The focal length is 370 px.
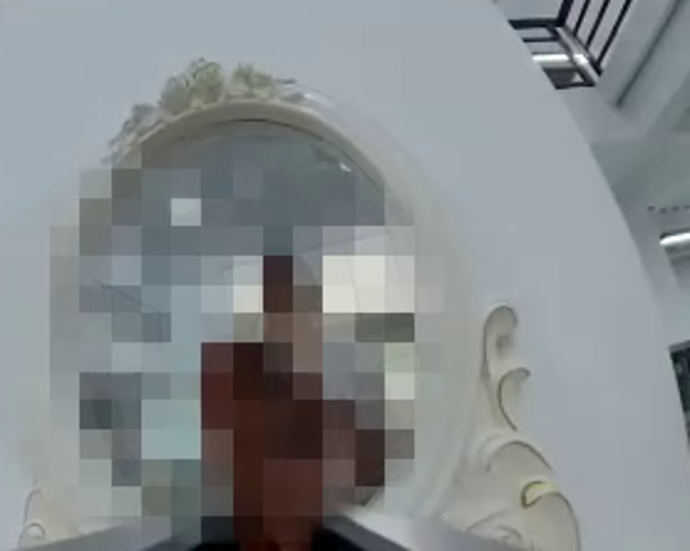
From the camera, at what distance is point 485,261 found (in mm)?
392

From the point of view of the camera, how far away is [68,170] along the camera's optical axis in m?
0.48

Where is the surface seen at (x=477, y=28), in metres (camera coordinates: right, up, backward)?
(0.223, 0.399, -0.554)

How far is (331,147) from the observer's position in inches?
18.28

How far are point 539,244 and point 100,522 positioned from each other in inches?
22.82

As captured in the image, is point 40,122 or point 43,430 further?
point 40,122

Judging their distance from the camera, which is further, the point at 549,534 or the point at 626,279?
the point at 626,279

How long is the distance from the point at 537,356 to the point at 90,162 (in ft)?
2.08

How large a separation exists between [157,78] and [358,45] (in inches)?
12.78

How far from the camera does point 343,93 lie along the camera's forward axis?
1.596 feet

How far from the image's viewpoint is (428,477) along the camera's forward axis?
12.44 inches

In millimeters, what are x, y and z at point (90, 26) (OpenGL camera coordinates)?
(-546, 585, -651)

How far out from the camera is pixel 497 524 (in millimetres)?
296

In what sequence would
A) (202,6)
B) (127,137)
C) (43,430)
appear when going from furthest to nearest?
(202,6) → (127,137) → (43,430)

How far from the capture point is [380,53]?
1.714 ft

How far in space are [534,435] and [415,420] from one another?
115 mm

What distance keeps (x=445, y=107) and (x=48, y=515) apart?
2.360ft

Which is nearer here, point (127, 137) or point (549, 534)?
point (549, 534)

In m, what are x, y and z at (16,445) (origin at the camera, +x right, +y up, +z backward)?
(-0.414, -0.214, -0.336)

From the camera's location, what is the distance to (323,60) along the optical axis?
0.52 metres

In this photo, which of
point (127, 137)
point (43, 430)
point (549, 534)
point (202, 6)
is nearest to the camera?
point (549, 534)

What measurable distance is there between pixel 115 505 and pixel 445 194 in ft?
1.70

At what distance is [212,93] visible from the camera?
0.47 m
